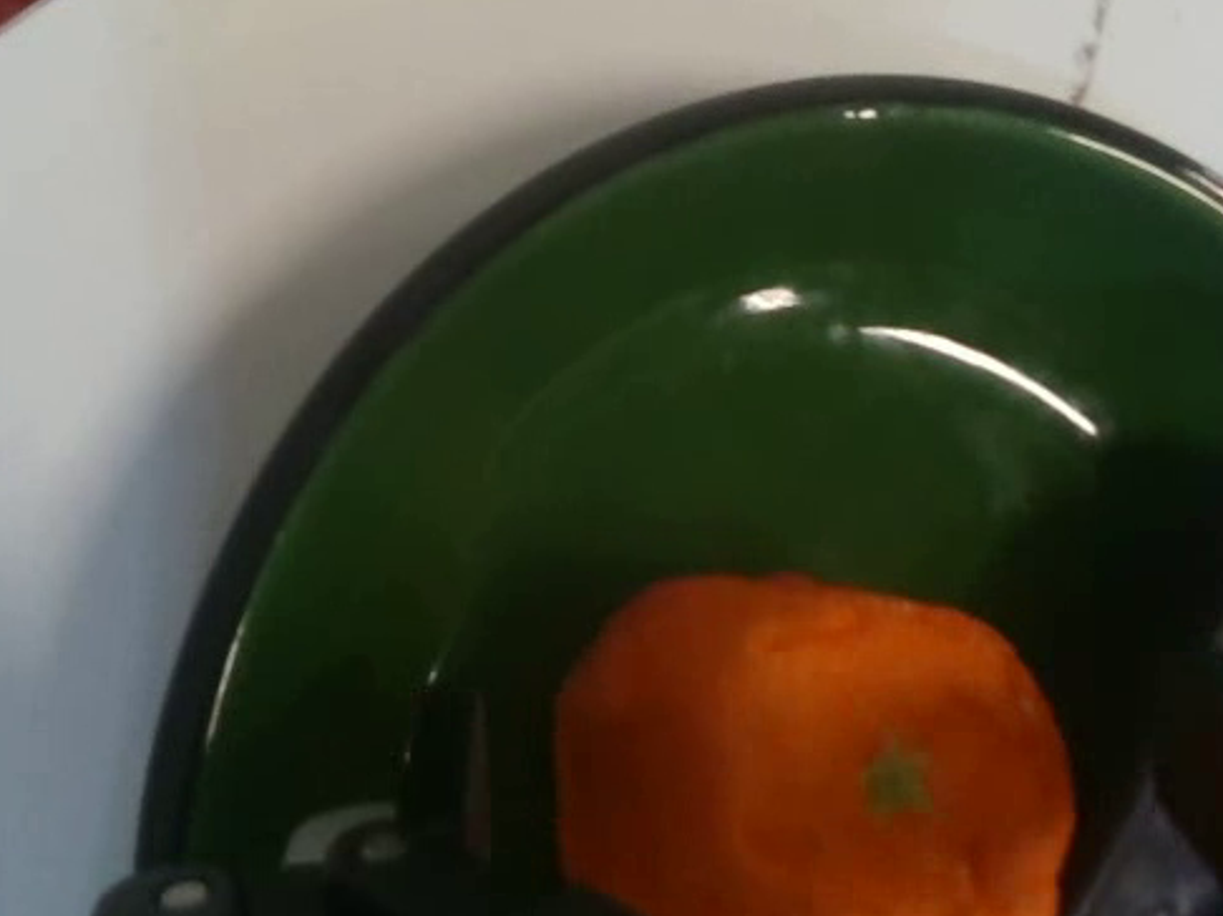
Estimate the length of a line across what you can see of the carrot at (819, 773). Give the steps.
True span ≈ 6.5 cm
Edge pixels: (554, 773), (1070, 773)
Span in pixels = 1070 − 554 = 516 px
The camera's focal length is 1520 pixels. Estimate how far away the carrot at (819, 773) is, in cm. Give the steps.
Distance = focal length × true span / span in pixels = 1520 × 6.5 / 516 = 19.1 cm
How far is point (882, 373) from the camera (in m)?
0.24
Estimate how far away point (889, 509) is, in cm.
24.0
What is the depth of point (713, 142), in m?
0.21
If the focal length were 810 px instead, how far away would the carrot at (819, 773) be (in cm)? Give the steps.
Distance = focal length × true span / span in pixels = 810 × 6.5 / 516 = 10.2 cm
